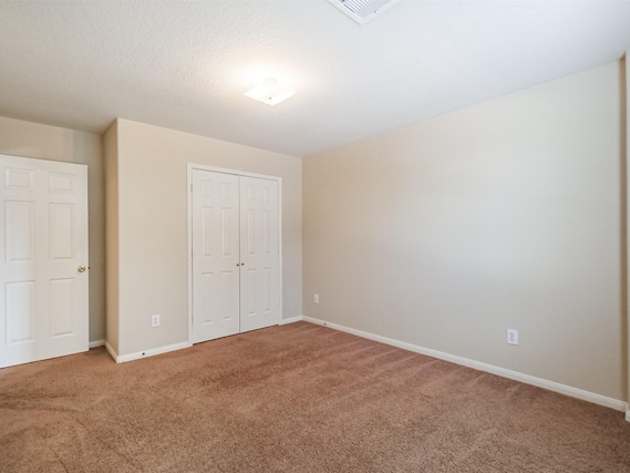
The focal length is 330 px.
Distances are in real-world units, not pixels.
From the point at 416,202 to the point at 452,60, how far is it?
147 centimetres

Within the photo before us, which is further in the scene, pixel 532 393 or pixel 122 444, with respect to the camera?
pixel 532 393

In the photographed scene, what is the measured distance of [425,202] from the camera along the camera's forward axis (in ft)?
11.2

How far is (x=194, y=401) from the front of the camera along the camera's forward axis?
2.42m

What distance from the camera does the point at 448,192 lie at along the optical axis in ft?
10.5

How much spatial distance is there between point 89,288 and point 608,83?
502cm

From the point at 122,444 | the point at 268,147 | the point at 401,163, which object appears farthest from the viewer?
the point at 268,147

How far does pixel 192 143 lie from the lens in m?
3.74

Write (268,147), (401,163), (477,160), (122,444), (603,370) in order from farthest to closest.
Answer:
(268,147) → (401,163) → (477,160) → (603,370) → (122,444)

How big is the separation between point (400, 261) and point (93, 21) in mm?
3190

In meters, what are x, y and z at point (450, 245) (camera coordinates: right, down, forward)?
(1.31, 0.08, 3.21)

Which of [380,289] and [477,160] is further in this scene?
[380,289]

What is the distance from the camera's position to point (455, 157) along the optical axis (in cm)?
317

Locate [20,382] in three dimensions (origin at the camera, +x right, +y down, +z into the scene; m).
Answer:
(-2.47, 1.23, 2.70)

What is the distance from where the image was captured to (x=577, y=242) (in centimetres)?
249

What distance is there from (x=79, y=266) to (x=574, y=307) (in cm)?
458

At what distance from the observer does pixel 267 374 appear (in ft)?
9.51

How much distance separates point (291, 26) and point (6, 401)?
330 cm

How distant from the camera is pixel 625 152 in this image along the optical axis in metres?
2.30

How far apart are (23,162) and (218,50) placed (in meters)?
2.54

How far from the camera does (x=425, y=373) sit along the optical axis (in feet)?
9.61

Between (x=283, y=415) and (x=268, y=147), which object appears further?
(x=268, y=147)

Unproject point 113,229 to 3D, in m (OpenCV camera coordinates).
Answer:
(-2.08, -0.07, 3.34)
